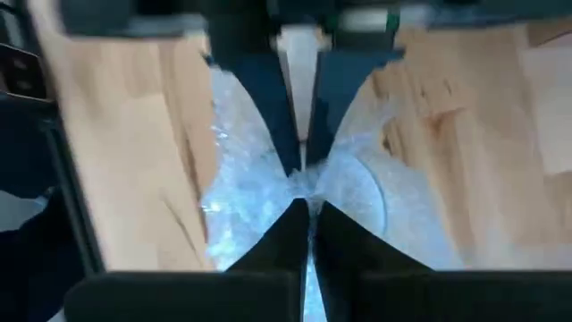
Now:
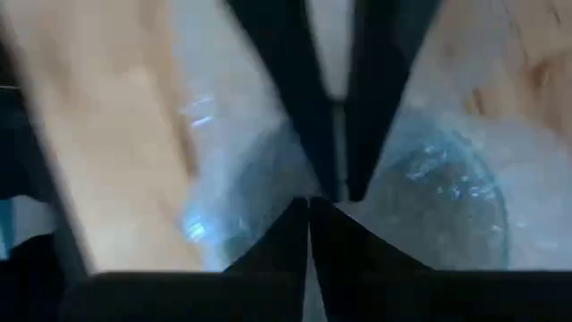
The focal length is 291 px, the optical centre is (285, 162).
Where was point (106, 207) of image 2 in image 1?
[118, 201]
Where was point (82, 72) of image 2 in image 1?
[109, 93]
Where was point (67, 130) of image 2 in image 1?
[91, 137]
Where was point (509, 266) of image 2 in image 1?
[417, 255]
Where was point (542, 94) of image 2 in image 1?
[440, 138]
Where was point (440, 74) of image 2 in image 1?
[375, 119]
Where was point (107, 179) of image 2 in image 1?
[121, 178]
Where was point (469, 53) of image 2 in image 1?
[395, 106]
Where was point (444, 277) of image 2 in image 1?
on the gripper
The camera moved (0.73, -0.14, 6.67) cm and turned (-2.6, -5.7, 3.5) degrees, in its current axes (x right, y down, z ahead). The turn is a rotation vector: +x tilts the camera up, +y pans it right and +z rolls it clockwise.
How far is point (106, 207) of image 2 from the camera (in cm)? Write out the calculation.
Match in image 1: (118, 201)
Lens distortion: small
Corrected for the turn = (118, 201) rotated by (2.6, 5.7, -3.5) degrees = (157, 195)
Shift in x = 157 - 106 = 51 px
Pixels from centre = 157 - 285 = -128 px
Depth = (focal length * move right - pixels from centre * move ahead) / shift = (291 * 0.73 - (-128) * 6.67) / 51 = (212.43 - (-853.76)) / 51 = 1066.19 / 51 = 20.9 cm
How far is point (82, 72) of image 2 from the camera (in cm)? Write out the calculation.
Match in image 1: (109, 93)
Lens distortion: small
Corrected for the turn = (109, 93) rotated by (2.6, 5.7, -3.5) degrees = (141, 93)
Shift in x = 141 - 82 = 59 px
Pixels from centre = 141 - 285 = -144 px
Depth = (focal length * move right - pixels from centre * move ahead) / shift = (291 * 0.73 - (-144) * 6.67) / 59 = (212.43 - (-960.48)) / 59 = 1172.91 / 59 = 19.9 cm
